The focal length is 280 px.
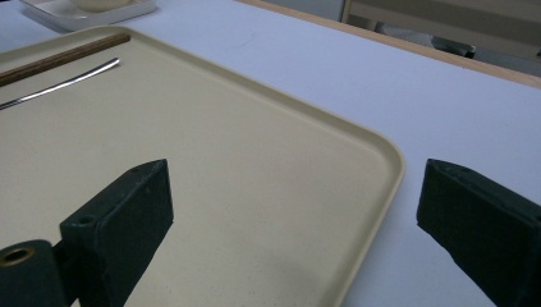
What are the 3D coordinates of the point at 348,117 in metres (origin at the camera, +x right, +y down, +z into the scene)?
(0.071, -0.033, 0.253)

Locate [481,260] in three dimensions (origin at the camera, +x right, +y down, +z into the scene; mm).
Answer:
(54, 27, 70)

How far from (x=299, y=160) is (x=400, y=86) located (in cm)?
16.7

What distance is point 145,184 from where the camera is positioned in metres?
0.07

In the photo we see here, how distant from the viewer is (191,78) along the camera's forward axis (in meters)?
0.28

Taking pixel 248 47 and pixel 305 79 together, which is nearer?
pixel 305 79

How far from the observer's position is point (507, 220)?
0.206ft

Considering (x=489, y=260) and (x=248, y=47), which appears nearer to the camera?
(x=489, y=260)

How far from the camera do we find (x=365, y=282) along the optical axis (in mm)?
146

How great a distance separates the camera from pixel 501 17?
41.60 inches

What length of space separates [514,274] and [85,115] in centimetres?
27.7

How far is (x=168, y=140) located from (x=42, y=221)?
0.09 meters

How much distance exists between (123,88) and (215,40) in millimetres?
145

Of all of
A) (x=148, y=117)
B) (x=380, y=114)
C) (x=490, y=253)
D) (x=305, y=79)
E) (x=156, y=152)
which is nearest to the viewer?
(x=490, y=253)

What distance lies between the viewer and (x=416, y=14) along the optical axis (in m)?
1.21

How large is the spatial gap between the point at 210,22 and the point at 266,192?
318 mm

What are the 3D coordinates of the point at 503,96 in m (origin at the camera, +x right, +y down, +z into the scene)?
(0.246, -0.060, 0.292)

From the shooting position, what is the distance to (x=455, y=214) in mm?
78

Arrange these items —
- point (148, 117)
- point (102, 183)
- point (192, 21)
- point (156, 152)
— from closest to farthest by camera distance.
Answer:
1. point (102, 183)
2. point (156, 152)
3. point (148, 117)
4. point (192, 21)

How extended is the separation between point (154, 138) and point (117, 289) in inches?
6.69

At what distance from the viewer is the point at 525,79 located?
36.2 cm

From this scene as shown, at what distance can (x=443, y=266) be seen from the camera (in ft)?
0.51

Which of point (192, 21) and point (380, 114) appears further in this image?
point (192, 21)
